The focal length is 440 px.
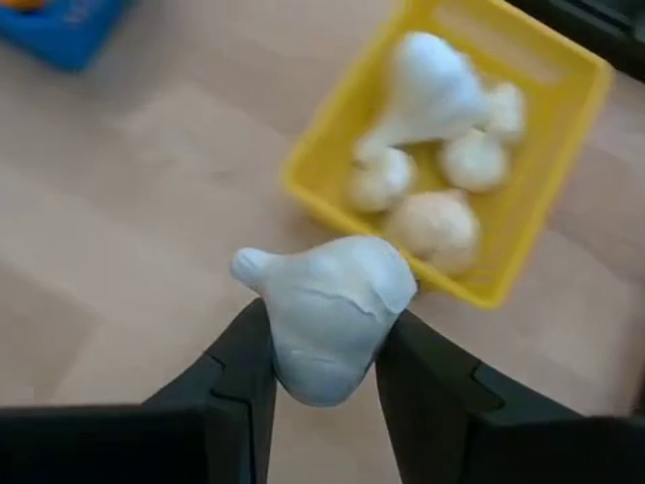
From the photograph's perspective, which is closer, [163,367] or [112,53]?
[163,367]

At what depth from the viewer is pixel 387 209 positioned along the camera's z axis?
0.24m

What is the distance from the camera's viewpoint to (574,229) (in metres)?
0.28

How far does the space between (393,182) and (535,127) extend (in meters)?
0.10

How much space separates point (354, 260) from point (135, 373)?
0.18 m

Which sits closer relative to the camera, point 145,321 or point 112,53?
point 145,321

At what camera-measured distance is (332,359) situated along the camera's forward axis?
8.8cm

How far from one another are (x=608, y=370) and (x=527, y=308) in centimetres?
5.6

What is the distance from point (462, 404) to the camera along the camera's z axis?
0.209ft

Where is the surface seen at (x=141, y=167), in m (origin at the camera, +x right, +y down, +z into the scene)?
(-0.104, -0.043, 0.246)

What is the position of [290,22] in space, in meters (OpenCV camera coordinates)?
(-0.021, -0.142, 0.283)

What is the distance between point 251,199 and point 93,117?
0.347 ft

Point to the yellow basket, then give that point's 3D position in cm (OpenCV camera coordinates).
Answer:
(544, 137), at (12.6, -5.9, 25.7)

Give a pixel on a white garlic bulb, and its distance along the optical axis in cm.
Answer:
(325,316), 8.7 cm

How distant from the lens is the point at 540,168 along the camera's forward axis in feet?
0.78

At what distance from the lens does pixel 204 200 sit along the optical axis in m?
0.25

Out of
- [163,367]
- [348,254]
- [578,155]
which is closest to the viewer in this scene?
[348,254]

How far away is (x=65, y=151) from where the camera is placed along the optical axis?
0.790ft

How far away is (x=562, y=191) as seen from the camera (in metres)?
0.28
